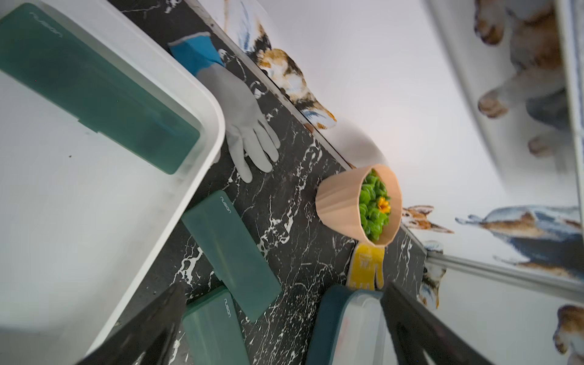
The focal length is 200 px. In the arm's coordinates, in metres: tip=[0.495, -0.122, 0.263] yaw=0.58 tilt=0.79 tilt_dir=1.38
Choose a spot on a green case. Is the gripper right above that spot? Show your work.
Green case: pixel (213, 223)
Spot straight below the gripper: (191, 228)
Error right in the image: about 0.030 m
Error up in the image: about 0.004 m
Image right, in the arm's axes = (cos(yaw), sin(yaw)) = (cos(0.58), sin(0.58)) = (0.836, 0.548)
Image up, in the arm's axes = (-sin(yaw), cos(yaw)) = (-0.548, 0.836)
Move = error right * image right + error up * image up = 0.030 * (0.836, 0.548) + 0.004 * (-0.548, 0.836) = (0.023, 0.020) m
New position = tip + move = (0.495, -0.122) + (0.023, 0.020) = (0.518, -0.102) m
Length of the move = sqrt(0.023^2 + 0.020^2) = 0.030 m
Lined up (within 0.02 m)? 0.030 >= 0.02, so no
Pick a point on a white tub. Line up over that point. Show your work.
White tub: pixel (92, 208)
Spot straight below the gripper: (191, 228)
Error right in the image: about -0.103 m
Error up in the image: about 0.028 m
Image right, in the arm's axes = (cos(yaw), sin(yaw)) = (cos(0.58), sin(0.58)) = (0.836, 0.548)
Image up, in the arm's axes = (-sin(yaw), cos(yaw)) = (-0.548, 0.836)
Move = error right * image right + error up * image up = -0.103 * (0.836, 0.548) + 0.028 * (-0.548, 0.836) = (-0.101, -0.033) m
New position = tip + move = (0.495, -0.122) + (-0.101, -0.033) = (0.394, -0.155) m
Length of the move = sqrt((-0.101)^2 + (-0.033)^2) = 0.106 m
Already lined up (within 0.02 m)? 0.106 >= 0.02, so no
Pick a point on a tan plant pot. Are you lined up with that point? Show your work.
Tan plant pot: pixel (339, 188)
Spot straight below the gripper: (191, 228)
Error right in the image: about 0.236 m
Error up in the image: about 0.052 m
Image right, in the arm's axes = (cos(yaw), sin(yaw)) = (cos(0.58), sin(0.58)) = (0.836, 0.548)
Image up, in the arm's axes = (-sin(yaw), cos(yaw)) = (-0.548, 0.836)
Move = error right * image right + error up * image up = 0.236 * (0.836, 0.548) + 0.052 * (-0.548, 0.836) = (0.169, 0.173) m
New position = tip + move = (0.495, -0.122) + (0.169, 0.173) = (0.664, 0.051) m
Length of the move = sqrt(0.169^2 + 0.173^2) = 0.242 m
Lined up (within 0.02 m)? 0.242 >= 0.02, so no
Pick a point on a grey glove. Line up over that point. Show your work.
Grey glove: pixel (250, 134)
Spot straight below the gripper: (191, 228)
Error right in the image: about 0.085 m
Error up in the image: about 0.133 m
Image right, in the arm's axes = (cos(yaw), sin(yaw)) = (cos(0.58), sin(0.58)) = (0.836, 0.548)
Image up, in the arm's axes = (-sin(yaw), cos(yaw)) = (-0.548, 0.836)
Move = error right * image right + error up * image up = 0.085 * (0.836, 0.548) + 0.133 * (-0.548, 0.836) = (-0.002, 0.158) m
New position = tip + move = (0.495, -0.122) + (-0.002, 0.158) = (0.493, 0.036) m
Length of the move = sqrt((-0.002)^2 + 0.158^2) = 0.158 m
Already lined up (within 0.02 m)? 0.158 >= 0.02, so no
